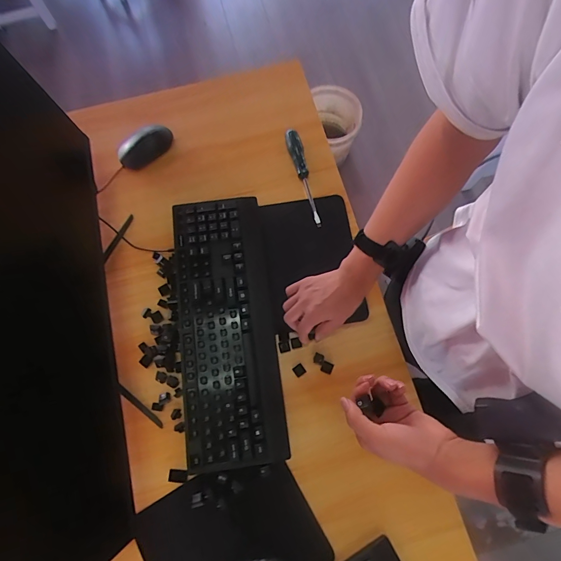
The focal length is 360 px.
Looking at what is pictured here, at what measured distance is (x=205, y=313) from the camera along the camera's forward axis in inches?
23.15

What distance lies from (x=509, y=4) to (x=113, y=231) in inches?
23.96

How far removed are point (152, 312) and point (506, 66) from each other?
0.554 metres

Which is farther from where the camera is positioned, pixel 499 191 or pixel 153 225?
pixel 153 225

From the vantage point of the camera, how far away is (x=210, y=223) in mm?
619

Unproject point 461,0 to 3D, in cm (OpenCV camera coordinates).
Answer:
(15.2, -23.5, 29.8)

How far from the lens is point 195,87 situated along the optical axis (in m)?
0.709

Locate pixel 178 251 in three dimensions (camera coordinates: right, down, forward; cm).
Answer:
(-17.7, -5.1, 61.6)

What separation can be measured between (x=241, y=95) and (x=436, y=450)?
658 mm

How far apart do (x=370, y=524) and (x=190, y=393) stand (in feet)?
1.069

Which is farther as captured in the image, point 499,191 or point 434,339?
point 434,339

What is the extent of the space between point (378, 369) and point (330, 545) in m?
0.260

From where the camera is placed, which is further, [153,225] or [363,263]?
[153,225]

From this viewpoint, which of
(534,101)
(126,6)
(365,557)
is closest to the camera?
(534,101)

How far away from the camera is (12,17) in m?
1.557

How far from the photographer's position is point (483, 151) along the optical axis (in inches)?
15.64

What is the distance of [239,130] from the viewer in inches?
27.15

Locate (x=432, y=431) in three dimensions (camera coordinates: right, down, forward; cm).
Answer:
(15.8, 15.7, 37.0)

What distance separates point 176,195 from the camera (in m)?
0.661

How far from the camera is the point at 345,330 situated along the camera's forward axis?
59.4cm

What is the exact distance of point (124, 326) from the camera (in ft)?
1.953

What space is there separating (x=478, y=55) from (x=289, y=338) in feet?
1.429

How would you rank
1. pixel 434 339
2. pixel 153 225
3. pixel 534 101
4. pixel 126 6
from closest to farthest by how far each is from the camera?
pixel 534 101 → pixel 434 339 → pixel 153 225 → pixel 126 6
